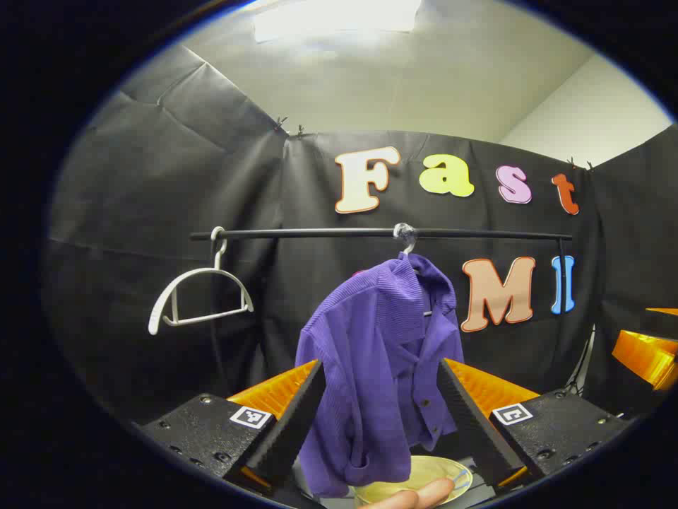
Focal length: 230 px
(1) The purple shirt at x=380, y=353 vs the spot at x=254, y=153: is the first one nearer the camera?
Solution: yes
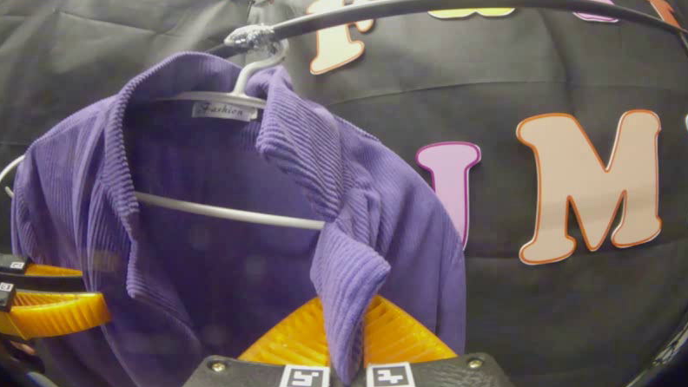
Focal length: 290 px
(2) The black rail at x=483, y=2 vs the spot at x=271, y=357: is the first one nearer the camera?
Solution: no
